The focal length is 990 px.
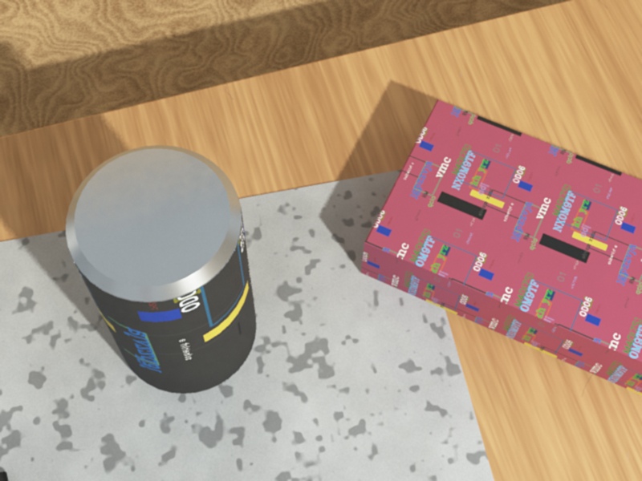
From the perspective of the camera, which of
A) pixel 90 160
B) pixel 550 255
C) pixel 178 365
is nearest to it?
pixel 178 365

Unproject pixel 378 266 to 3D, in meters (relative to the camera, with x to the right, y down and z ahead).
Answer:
(0.028, 0.013, 0.476)

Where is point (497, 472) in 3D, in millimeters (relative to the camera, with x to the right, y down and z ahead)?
(81, 106, 452)

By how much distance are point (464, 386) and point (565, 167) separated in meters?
0.116

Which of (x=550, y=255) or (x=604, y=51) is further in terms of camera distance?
(x=604, y=51)

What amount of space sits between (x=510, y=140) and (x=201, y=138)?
0.163 meters

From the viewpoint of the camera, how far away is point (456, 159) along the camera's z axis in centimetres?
48.0

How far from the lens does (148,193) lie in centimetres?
37.3

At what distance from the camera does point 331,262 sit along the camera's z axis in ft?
1.625

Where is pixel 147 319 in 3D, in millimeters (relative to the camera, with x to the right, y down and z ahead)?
(-66, 30, 375)

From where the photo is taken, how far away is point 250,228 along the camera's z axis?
1.650 ft

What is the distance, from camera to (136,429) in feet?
1.500

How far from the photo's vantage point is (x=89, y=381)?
0.467 meters

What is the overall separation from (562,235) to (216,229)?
18.0 cm

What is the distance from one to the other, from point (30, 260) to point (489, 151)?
234 mm

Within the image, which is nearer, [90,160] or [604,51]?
[90,160]

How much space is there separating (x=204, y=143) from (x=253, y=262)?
2.98 inches

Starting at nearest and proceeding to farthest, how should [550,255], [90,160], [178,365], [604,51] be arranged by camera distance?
1. [178,365]
2. [550,255]
3. [90,160]
4. [604,51]

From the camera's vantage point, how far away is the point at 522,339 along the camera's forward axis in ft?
1.552

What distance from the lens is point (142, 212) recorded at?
369 millimetres

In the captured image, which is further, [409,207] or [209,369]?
[409,207]

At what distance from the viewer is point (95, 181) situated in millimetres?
375

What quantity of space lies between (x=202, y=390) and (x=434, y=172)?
5.94 inches
